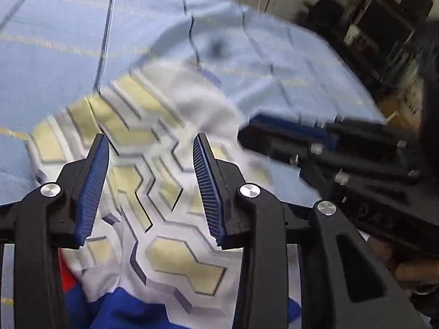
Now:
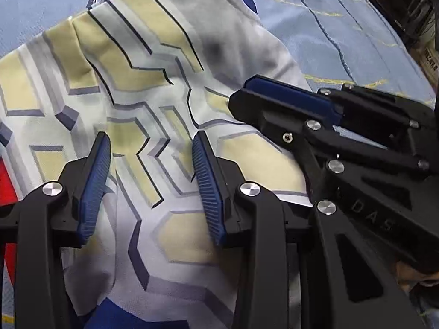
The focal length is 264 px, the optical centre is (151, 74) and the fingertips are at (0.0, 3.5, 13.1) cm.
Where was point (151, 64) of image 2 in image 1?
[142, 127]
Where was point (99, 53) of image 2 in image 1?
[106, 120]
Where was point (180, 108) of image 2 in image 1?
[164, 157]
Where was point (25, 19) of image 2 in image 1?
[45, 92]
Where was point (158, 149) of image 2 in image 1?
[149, 187]
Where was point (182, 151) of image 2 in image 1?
[166, 189]
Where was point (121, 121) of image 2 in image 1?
[123, 167]
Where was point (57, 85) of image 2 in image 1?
[76, 143]
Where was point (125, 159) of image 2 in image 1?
[126, 195]
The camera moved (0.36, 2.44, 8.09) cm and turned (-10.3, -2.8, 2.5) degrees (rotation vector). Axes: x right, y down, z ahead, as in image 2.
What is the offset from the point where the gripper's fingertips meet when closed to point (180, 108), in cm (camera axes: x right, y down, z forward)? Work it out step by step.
Match in image 1: (164, 157)
Lens distortion: too large to triangulate
Estimated depth: about 13.0 cm
Right of the camera = (x - centre x) * depth / focal length = (180 - 151) * 13.0 / 264 = 1.4 cm
Down from the camera = (y - centre y) * depth / focal length = (108 - 74) * 13.0 / 264 = 1.7 cm
Offset = (right, down, depth) - fingertips = (1.4, 1.7, 13.0) - (0.0, 3.5, 13.1) = (1.4, -1.8, -0.1) cm
Would closing now pinch that exact spot? maybe
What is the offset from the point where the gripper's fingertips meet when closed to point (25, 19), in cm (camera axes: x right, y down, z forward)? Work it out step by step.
Match in image 1: (45, 92)
Lens distortion: too large to triangulate
Estimated depth: about 20.8 cm
Right of the camera: about -11.0 cm
Down from the camera: about -4.8 cm
Offset = (right, down, depth) - fingertips = (-11.0, -4.8, 20.8) - (0.0, 3.5, 13.1) = (-11.0, -8.3, 7.7) cm
Would closing now pinch that exact spot? no
